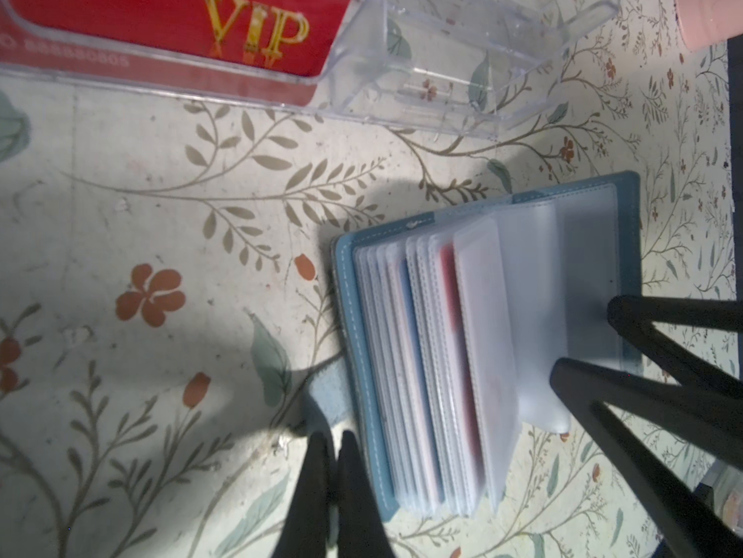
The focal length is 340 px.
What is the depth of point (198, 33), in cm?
8.4
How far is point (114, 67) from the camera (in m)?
0.085
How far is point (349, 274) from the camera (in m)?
0.116
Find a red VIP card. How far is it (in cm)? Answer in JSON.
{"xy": [258, 13], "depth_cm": 8.5}
